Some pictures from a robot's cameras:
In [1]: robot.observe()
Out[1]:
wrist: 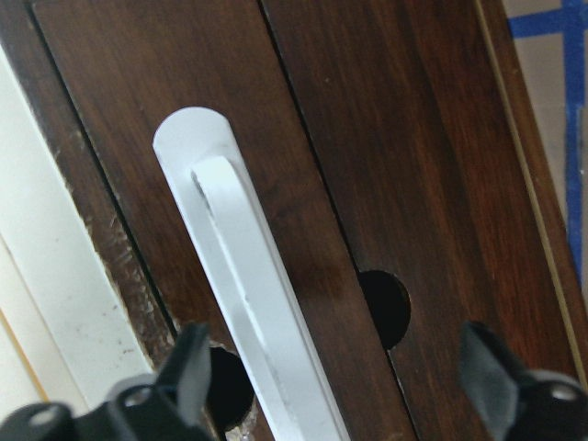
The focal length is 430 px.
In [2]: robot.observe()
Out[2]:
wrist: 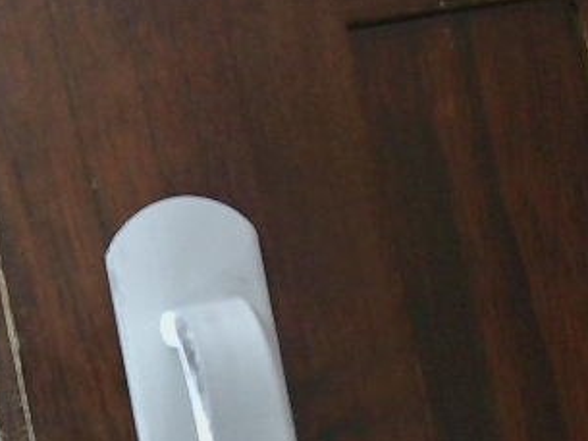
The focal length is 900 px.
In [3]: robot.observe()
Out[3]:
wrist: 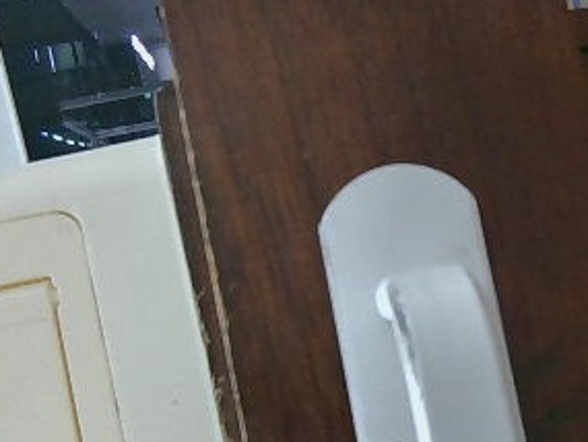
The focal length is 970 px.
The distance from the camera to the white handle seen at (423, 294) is 5.8in.
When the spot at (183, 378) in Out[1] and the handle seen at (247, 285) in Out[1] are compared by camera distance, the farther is the handle seen at (247, 285) in Out[1].
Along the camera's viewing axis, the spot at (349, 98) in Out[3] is 7.4in out.
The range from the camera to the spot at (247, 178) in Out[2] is 7.5in.
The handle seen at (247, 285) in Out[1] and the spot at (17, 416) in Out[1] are 2.7in apart.
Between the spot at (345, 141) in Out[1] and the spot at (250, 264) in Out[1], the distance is 2.9in.
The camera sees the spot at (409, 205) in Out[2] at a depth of 10.5in.
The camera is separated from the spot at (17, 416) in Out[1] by 3.6in.
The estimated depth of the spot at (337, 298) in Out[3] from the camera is 6.6in.
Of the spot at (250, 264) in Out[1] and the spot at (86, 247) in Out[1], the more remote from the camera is the spot at (86, 247) in Out[1].
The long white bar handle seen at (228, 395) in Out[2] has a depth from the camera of 5.5in.
